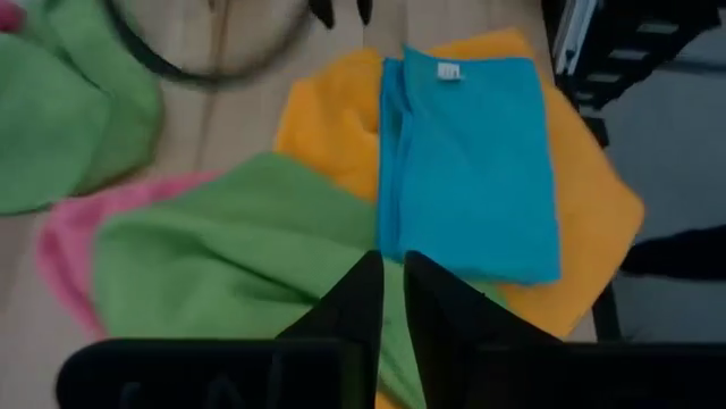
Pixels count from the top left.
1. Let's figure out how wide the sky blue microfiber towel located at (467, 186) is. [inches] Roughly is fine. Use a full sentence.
The physical width of the sky blue microfiber towel located at (467, 186) comes out to 6 in.
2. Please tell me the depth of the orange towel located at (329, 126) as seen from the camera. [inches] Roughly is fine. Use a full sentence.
The camera is separated from the orange towel located at (329, 126) by 12 in.
